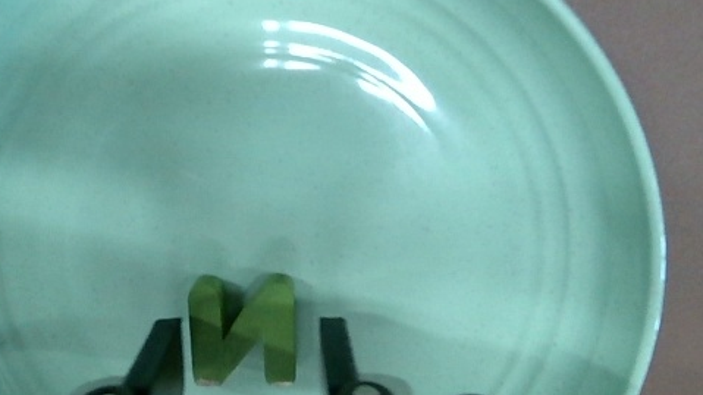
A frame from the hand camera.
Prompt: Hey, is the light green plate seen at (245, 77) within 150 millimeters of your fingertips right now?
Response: yes

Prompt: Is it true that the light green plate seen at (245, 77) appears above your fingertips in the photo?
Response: yes

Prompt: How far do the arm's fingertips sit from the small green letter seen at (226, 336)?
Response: 1.2 centimeters

